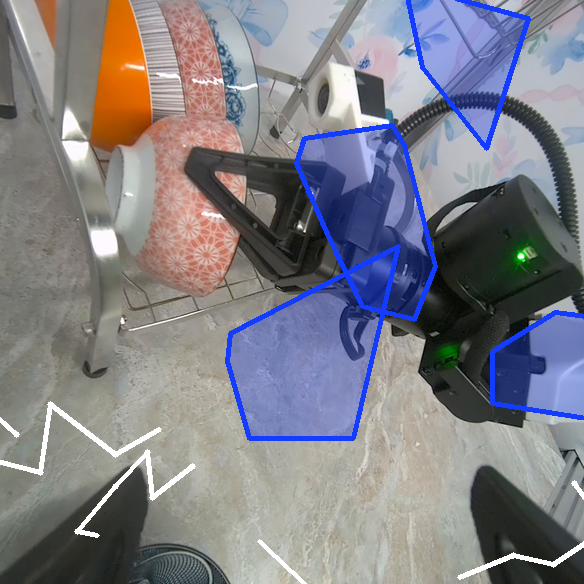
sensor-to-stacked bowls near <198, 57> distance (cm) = 25
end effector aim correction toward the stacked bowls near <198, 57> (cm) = left: 8 / up: 12
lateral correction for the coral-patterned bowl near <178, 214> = left
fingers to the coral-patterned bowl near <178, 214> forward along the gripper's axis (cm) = 13
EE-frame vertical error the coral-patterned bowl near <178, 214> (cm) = up: 4
